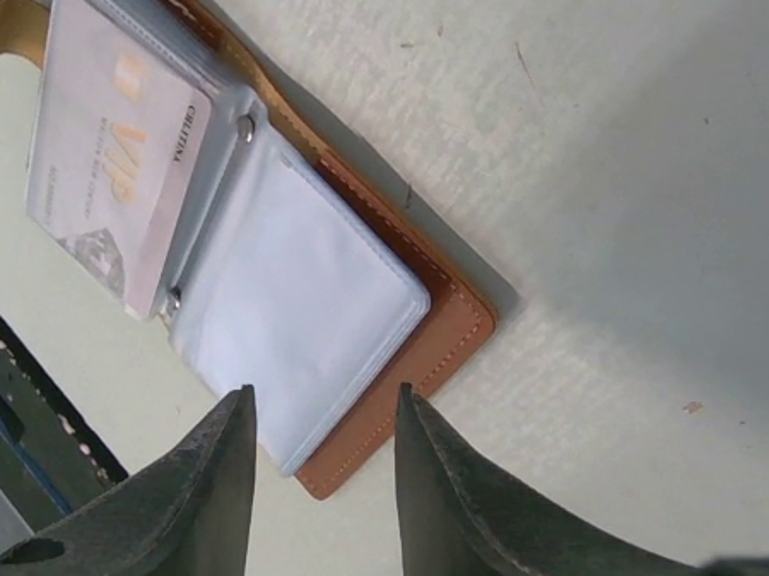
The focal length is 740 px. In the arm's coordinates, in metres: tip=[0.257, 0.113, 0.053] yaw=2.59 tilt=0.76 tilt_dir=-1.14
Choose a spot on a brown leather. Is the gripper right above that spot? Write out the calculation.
Brown leather: at (458, 325)
Going straight down, the gripper lands at: (409, 341)
Offset right in the picture: about 0.008 m
Offset up in the picture: about 0.005 m
Picture right, in the arm's axes = (cos(yaw), sin(yaw)) = (cos(2.59), sin(2.59)) = (-0.852, 0.524)
Picture up, in the arm's axes = (-sin(yaw), cos(yaw)) = (-0.524, -0.852)
Move = offset right * picture right + offset up * picture up = 0.008 * (-0.852, 0.524) + 0.005 * (-0.524, -0.852) = (-0.009, 0.000) m
Target = tip + move = (0.257, 0.113) + (-0.009, 0.000) = (0.248, 0.113) m
Distance to move = sqrt((-0.009)^2 + 0.000^2) = 0.009 m
Lined up (within 0.02 m)? 0.009 < 0.02, so yes
